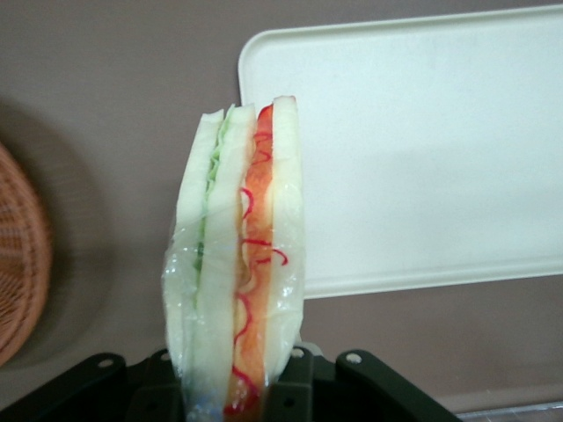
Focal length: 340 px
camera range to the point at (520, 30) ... 0.327 meters
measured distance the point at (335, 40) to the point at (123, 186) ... 0.256 meters
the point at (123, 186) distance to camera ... 0.348 meters
